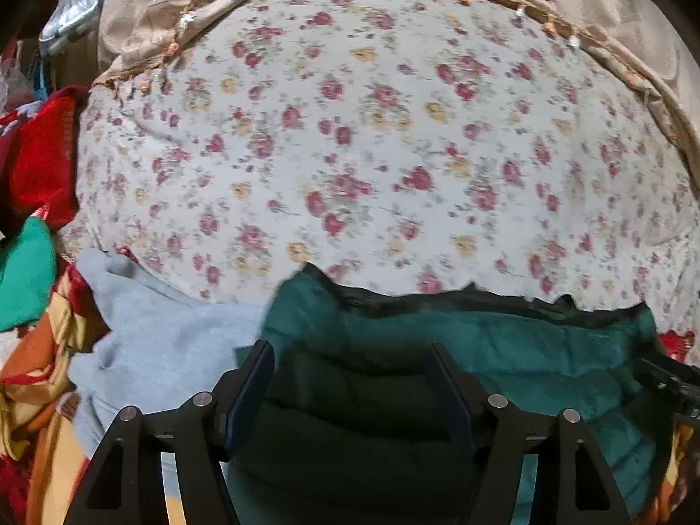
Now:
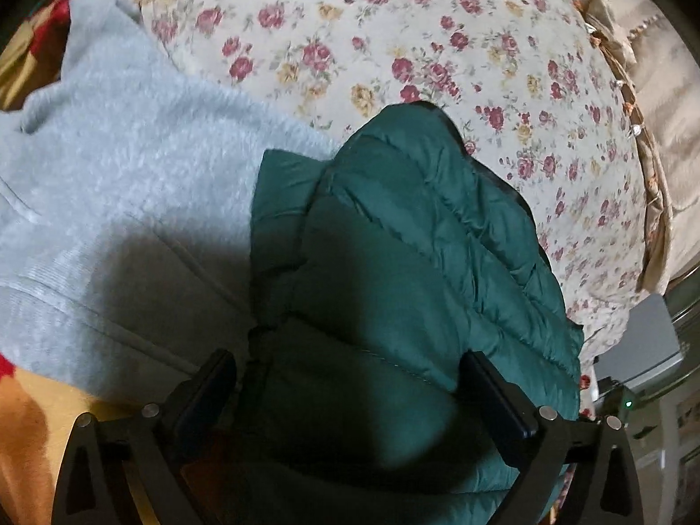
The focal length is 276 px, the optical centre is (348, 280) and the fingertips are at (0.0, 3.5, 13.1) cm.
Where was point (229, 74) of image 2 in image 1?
[208, 282]
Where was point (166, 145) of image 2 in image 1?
[187, 362]
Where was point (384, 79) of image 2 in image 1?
[305, 223]
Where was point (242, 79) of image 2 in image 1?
[217, 283]
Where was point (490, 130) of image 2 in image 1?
[423, 195]
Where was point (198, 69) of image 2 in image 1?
[189, 286]
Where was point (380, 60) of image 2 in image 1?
[296, 209]
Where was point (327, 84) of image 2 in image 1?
[270, 258]
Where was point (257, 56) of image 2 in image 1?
[217, 261]
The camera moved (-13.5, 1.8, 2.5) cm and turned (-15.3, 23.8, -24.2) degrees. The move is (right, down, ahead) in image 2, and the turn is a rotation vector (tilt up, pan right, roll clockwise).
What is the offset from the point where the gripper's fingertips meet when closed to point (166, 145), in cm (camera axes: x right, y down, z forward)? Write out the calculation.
In image 1: (187, 362)
Lens distortion: too large to triangulate
Depth ≈ 11.2 cm
Right of the camera ≈ -9.9 cm
Down from the camera ≈ -7.4 cm
Offset = (right, down, depth) − fingertips = (-9.9, -7.4, 11.2) − (0.0, 3.5, 13.1) = (-9.9, -10.9, -1.9) cm
Would the fingertips close on that exact spot? no
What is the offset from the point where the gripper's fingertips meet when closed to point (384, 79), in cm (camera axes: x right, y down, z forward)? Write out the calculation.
In image 1: (305, 223)
Lens distortion: significant, but it mostly cancels in the depth
Without the rotation = (305, 223) rotated by (15.3, -23.8, 24.2) degrees = (217, 79)
Parallax in x = 217 − 384 = -167 px
Pixels from centre = 217 − 348 = -131 px
Depth = (focal length × move right − pixels from centre × move ahead) ÷ parallax = (276 × (-13.5) − (-131) × 2.5) ÷ (-167) = (-3726 − (-327.5)) ÷ (-167) = -3398.5 ÷ (-167) = 20.4 cm
Right of the camera ≈ 3.3 cm
Down from the camera ≈ -18.7 cm
Offset = (right, down, depth) − fingertips = (3.3, -18.7, 20.4) − (0.0, 3.5, 13.1) = (3.3, -22.2, 7.3) cm
Would the fingertips close on that exact spot? no
